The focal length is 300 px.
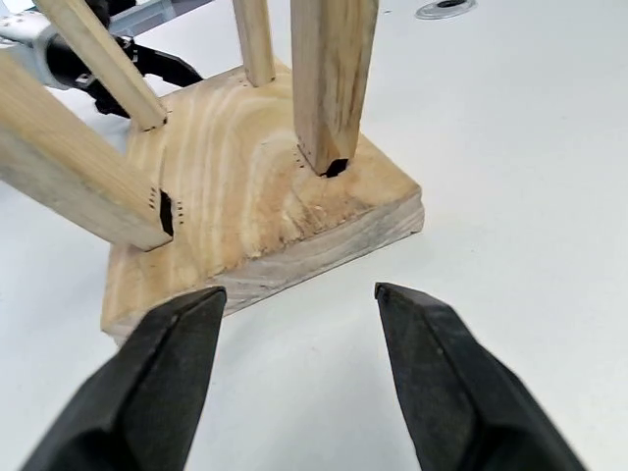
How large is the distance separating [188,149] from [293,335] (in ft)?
0.512

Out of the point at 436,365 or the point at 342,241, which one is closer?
the point at 436,365

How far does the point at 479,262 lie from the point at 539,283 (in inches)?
0.95

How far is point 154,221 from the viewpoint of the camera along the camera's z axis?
0.485 feet

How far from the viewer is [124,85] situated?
220mm

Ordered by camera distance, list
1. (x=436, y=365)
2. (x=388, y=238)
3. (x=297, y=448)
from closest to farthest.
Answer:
(x=436, y=365)
(x=297, y=448)
(x=388, y=238)

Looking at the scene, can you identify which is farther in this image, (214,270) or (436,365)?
(214,270)

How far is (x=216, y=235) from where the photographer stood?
0.489 ft

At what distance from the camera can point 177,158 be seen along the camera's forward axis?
208mm

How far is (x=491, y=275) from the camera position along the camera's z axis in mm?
136

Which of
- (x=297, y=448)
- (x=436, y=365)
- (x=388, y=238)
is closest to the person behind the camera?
(x=436, y=365)

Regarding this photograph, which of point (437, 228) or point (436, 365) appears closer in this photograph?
point (436, 365)

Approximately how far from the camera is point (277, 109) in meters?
0.216

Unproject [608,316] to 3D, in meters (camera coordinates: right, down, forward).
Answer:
(0.118, 0.021, 0.116)

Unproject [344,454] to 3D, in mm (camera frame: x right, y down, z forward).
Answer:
(13, 69, 107)

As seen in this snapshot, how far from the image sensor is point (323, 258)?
148mm

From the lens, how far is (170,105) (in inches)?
10.43

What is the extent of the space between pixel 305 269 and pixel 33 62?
33.6cm

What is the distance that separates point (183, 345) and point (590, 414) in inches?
5.22

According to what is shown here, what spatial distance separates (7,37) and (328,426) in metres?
0.419

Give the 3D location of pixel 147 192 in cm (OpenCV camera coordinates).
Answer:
(-8.3, -3.6, 15.4)

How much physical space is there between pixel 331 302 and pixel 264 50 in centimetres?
20.8

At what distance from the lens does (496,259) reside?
139 mm
